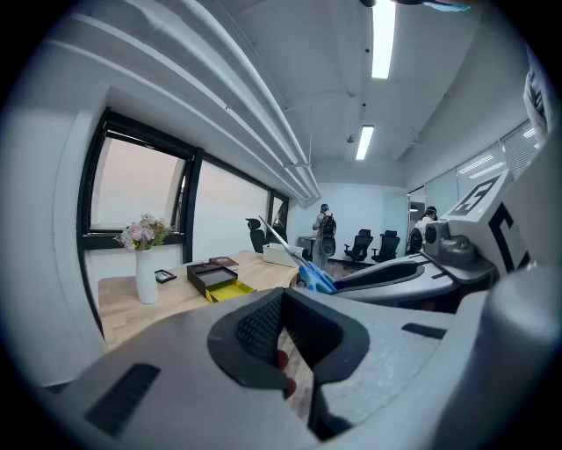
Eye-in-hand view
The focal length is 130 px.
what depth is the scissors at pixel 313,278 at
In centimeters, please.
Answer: 11.5 centimeters.
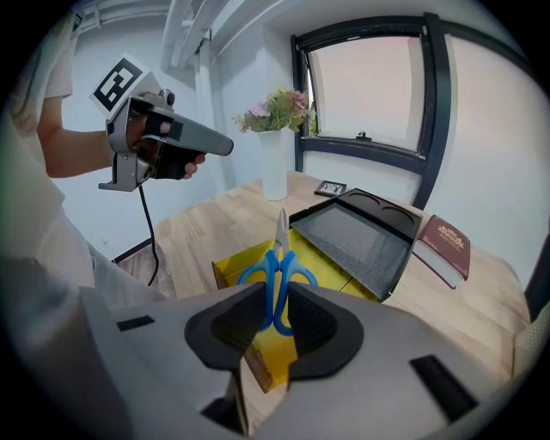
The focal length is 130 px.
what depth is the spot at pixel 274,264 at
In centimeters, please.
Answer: 11.9 centimeters.
